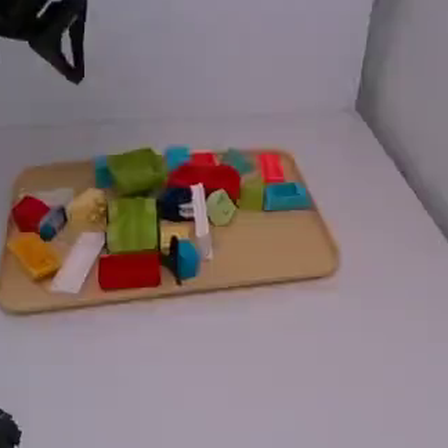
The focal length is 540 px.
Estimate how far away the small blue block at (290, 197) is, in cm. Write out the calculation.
Physical span ~ 5.8 cm
Endpoints: (264, 197), (309, 197)
Apparent span = 309 - 264 = 45 px
Distance from the camera = focal length * physical span / apparent span = 540 * 5.8 / 45 = 69.6 cm
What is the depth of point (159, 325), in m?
0.553
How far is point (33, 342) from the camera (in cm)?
52.7
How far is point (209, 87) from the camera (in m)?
0.863
